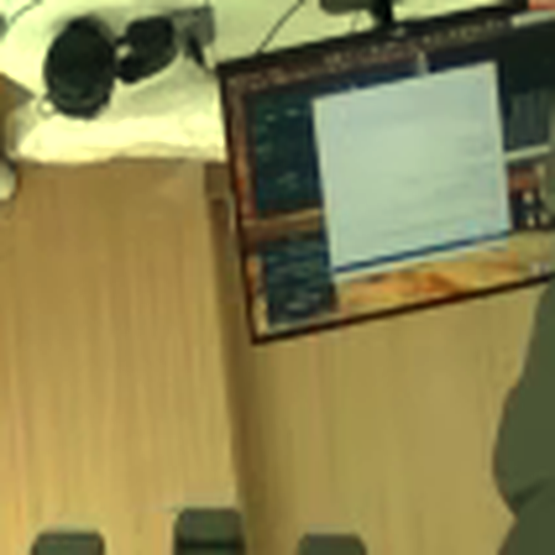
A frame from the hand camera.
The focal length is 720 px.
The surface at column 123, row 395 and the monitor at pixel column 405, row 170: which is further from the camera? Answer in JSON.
{"result": "surface at column 123, row 395"}

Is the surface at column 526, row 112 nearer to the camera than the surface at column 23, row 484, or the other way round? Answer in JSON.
{"result": "surface at column 526, row 112"}

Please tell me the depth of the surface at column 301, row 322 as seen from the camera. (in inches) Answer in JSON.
{"result_in": 42.2}

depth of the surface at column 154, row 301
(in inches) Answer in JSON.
{"result_in": 103.0}

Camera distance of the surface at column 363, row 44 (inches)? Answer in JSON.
{"result_in": 41.2}

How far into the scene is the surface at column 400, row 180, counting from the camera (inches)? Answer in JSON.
{"result_in": 41.7}

